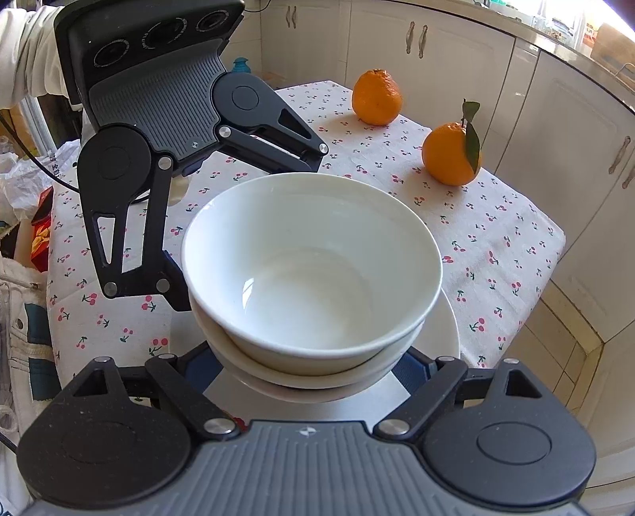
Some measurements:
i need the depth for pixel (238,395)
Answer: 17.4 centimeters
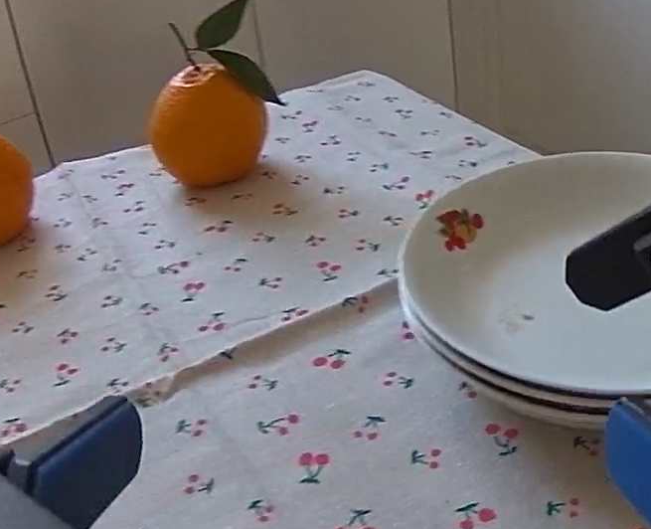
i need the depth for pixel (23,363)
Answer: 36.4 centimeters
